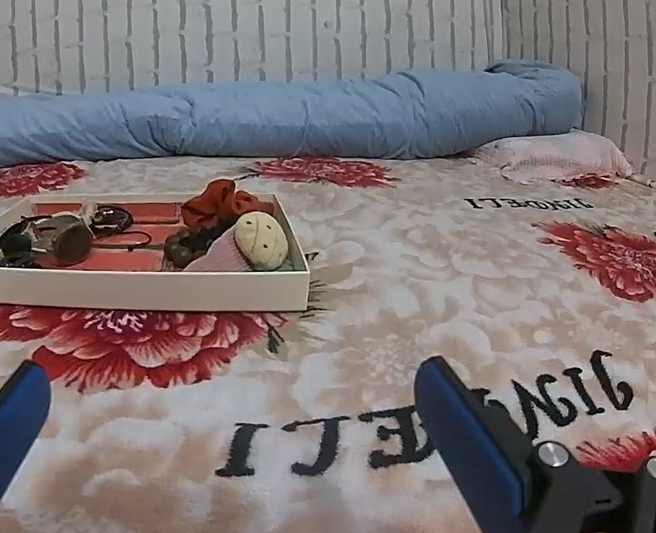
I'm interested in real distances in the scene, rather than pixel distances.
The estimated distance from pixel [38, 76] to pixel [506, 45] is 159.2 cm.
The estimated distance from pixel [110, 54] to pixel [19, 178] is 67.0 cm.
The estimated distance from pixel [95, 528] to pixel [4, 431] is 10.9 cm.
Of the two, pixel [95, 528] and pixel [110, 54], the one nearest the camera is pixel [95, 528].
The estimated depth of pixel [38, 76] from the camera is 108.2 cm.
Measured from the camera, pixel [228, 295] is 34.1 cm away.
